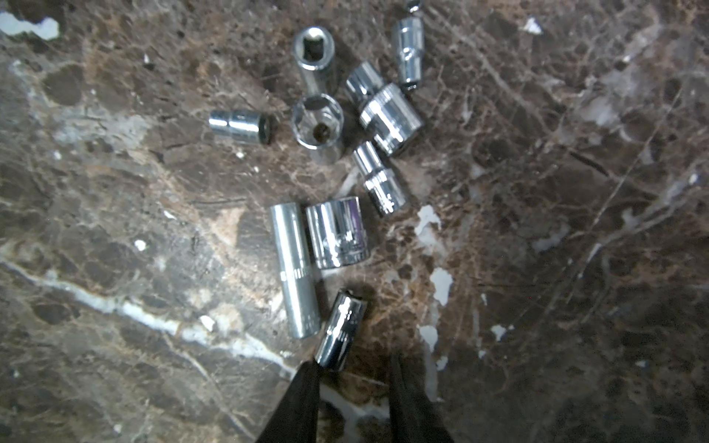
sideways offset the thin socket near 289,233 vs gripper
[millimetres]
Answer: 22 to the left
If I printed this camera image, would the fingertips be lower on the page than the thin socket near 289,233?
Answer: yes
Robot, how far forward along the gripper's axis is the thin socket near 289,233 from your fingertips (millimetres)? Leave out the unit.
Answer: 14
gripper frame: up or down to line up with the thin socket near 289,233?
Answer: up
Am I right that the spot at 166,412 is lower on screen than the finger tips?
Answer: yes
